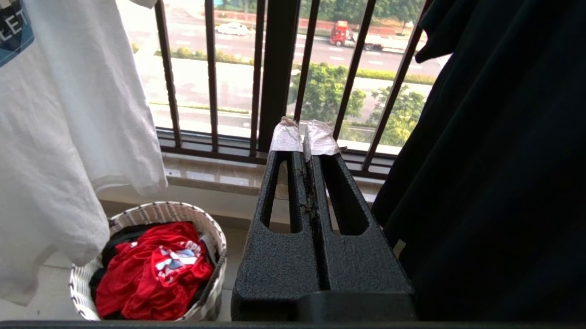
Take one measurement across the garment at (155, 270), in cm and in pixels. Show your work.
True size ~ 25.5 cm
Opposite edges: (106, 270), (212, 270)
Apparent size = 212 - 106 = 106 px
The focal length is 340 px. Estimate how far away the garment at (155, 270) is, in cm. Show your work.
Distance = focal length * true size / apparent size = 340 * 25.5 / 106 = 81.8 cm
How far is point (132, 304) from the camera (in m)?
0.71
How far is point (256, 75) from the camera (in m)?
1.01
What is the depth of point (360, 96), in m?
0.96
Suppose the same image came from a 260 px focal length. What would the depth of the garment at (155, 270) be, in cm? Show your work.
Distance = focal length * true size / apparent size = 260 * 25.5 / 106 = 62.5 cm
